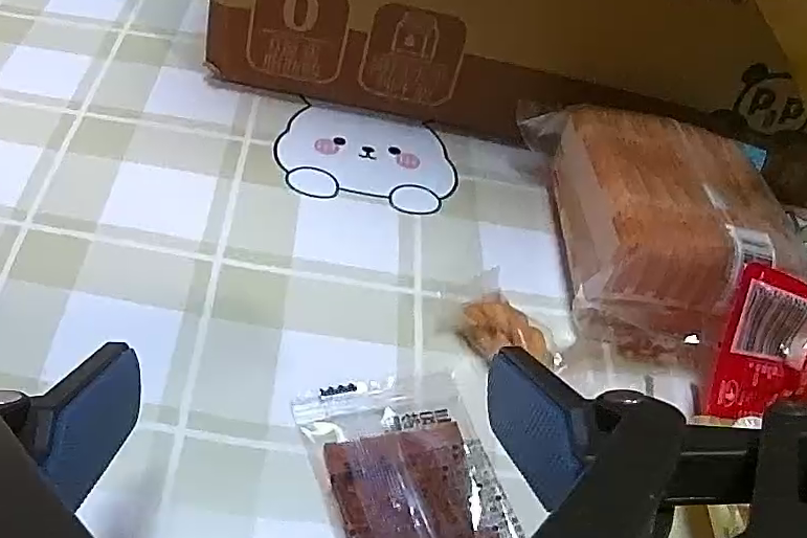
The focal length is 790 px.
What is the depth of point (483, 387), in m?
0.226
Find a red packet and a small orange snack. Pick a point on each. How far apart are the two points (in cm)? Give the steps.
Red packet: pixel (779, 342), depth ≈ 21.5 cm
Small orange snack: pixel (494, 323), depth ≈ 23.0 cm
Offset across the image ≈ 9.5 cm
Depth offset = 23.0 − 21.5 = 1.5 cm
Total distance = √(offset across the image² + depth offset²) = √(9.5² + 1.5²) = 9.6 cm
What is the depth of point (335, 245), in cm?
26.1
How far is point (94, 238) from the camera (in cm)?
24.7
